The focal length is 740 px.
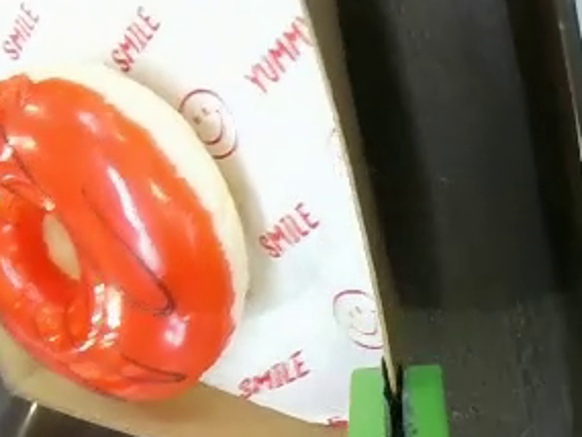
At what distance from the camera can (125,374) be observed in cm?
17.3

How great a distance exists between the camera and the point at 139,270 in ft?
0.507

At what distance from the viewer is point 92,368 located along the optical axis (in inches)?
6.94

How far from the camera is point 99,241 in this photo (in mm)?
157

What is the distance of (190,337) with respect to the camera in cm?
16.2

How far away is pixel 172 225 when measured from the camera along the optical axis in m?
0.151
